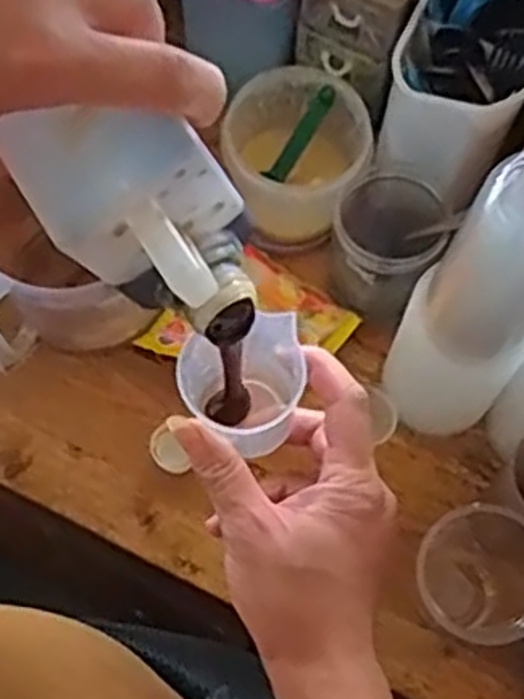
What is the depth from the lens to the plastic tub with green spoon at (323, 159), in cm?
75.9
